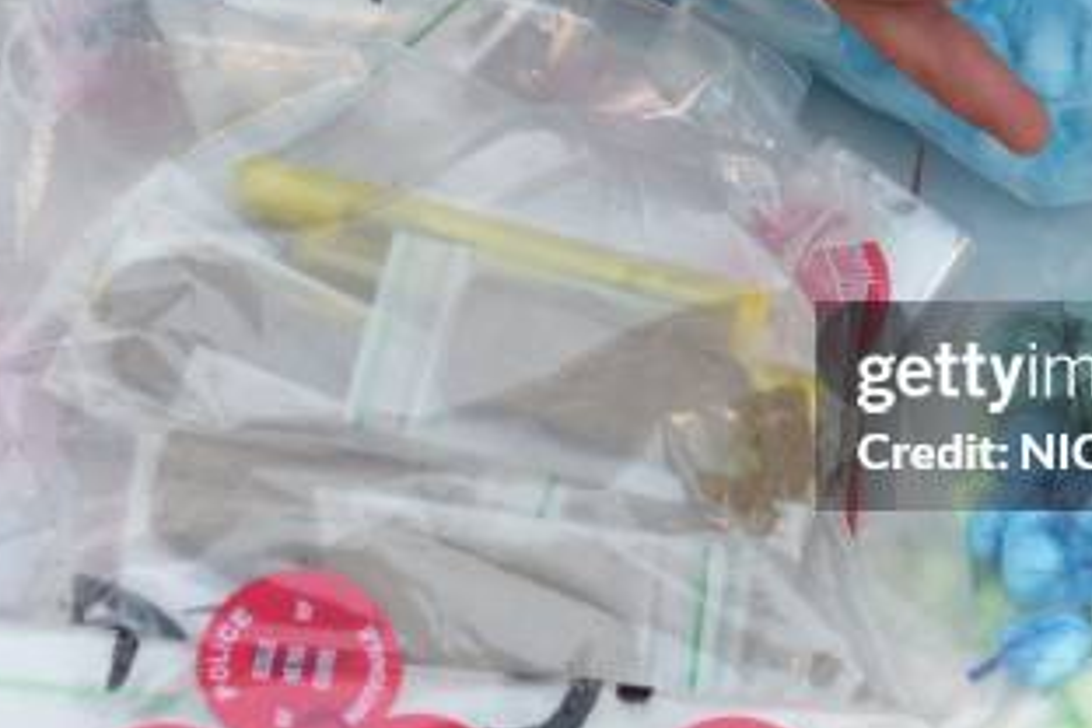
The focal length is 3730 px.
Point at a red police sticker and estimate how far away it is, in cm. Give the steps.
Pixel: (299, 663)
Edges: (201, 673), (397, 652)
Apparent size = sqrt((397 - 201)^2 + (673 - 652)^2) = 197 px
Real size: about 4.4 cm
Distance = focal length * real size / apparent size = 3730 * 4.4 / 197 = 83.3 cm
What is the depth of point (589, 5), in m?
0.956
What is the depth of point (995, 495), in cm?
90.3
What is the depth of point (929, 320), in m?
0.937
